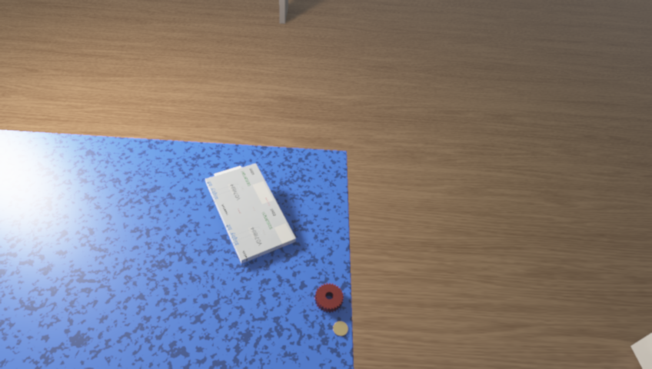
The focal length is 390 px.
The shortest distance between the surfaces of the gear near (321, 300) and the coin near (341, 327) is 1.8 centimetres.
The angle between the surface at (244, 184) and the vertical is 81°.
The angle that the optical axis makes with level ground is 46°.
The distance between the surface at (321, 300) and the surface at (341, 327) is 5.6 centimetres.
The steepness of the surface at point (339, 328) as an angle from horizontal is 0°.
